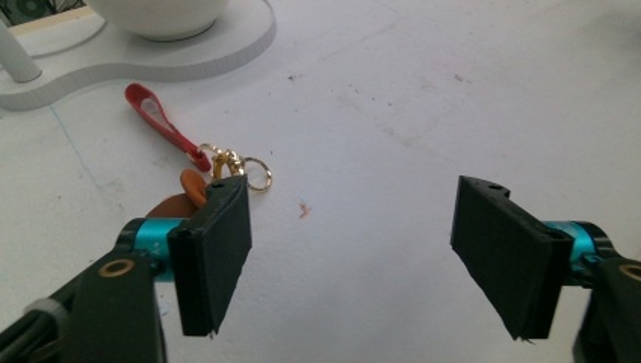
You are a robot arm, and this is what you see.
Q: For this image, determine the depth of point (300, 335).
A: Close to 0.153 m.
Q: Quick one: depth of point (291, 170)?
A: Roughly 0.218 m from the viewpoint.
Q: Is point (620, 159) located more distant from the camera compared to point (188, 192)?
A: yes
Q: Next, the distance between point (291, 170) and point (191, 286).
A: roughly 0.150 m
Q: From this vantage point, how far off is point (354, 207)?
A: 0.199 m.
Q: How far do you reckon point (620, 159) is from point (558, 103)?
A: About 0.064 m apart.
